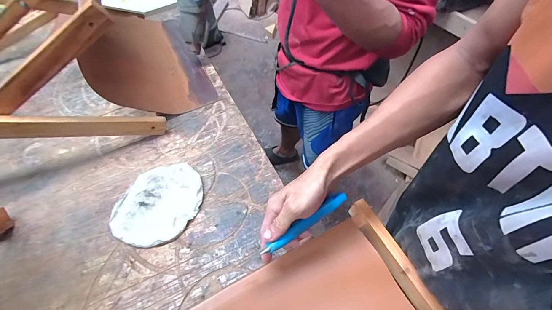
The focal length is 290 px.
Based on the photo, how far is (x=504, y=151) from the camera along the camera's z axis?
0.24 m

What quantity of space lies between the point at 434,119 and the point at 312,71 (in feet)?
1.25

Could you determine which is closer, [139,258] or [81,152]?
[139,258]

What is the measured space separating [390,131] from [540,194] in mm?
167

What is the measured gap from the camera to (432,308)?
1.294 feet

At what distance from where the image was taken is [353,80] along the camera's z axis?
69.6cm

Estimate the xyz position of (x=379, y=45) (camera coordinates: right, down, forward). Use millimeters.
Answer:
(188, -199, 519)

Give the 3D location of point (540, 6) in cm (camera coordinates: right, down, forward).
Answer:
(18.7, -10.5, 20.1)

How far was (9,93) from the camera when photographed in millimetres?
479

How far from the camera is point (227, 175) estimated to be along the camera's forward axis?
55.9cm

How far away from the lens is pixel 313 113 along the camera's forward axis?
2.610 feet

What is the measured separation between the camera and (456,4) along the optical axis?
101.3 cm

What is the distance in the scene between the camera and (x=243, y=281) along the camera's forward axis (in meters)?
0.41

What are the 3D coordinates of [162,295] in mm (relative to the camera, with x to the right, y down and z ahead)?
(-174, 214, 434)

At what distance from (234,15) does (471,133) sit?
2529mm

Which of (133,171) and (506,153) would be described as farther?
(133,171)

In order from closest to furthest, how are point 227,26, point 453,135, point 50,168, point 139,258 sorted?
point 453,135
point 139,258
point 50,168
point 227,26

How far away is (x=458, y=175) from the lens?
0.959 feet

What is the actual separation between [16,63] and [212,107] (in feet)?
2.33

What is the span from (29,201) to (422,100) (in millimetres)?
713

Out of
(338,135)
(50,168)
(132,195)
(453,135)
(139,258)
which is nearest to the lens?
(453,135)

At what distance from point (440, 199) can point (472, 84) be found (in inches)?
5.80

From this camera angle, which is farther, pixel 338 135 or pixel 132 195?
pixel 338 135
